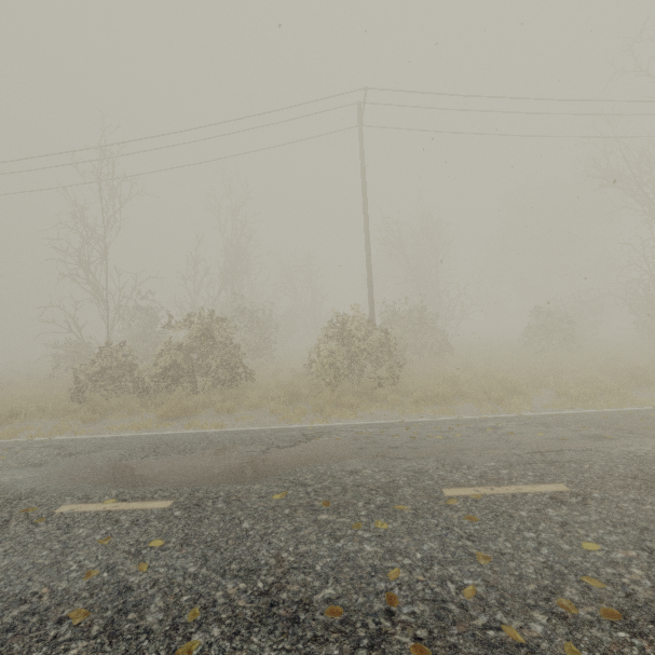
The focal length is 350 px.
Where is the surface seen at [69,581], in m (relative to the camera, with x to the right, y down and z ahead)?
(-2.37, 2.34, 3.10)

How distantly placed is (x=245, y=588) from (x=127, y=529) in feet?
6.09

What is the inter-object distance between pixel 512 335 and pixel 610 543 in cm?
3379

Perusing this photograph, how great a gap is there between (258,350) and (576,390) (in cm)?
1575

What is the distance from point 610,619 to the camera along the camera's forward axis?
245 centimetres

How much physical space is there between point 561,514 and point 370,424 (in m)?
4.29

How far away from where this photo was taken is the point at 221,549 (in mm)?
3437

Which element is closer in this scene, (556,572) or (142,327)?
(556,572)

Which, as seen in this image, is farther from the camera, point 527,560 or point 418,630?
point 527,560

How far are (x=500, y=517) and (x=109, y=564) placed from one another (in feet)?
13.2

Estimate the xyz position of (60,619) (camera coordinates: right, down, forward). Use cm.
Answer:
(-213, 235, 269)

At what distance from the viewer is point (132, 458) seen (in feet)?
20.5

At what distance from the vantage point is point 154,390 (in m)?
12.5

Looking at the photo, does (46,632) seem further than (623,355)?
No

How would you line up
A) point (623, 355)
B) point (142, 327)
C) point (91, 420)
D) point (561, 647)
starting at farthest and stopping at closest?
point (142, 327), point (623, 355), point (91, 420), point (561, 647)

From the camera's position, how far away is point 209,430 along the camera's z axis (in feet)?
26.5

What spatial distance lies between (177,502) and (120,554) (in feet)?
3.25

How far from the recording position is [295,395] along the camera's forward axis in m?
11.6

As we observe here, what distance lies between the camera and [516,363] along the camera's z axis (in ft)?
50.3

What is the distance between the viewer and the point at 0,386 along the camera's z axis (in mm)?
16126

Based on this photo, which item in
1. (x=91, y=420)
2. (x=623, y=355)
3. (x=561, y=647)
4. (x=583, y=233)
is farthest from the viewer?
(x=583, y=233)
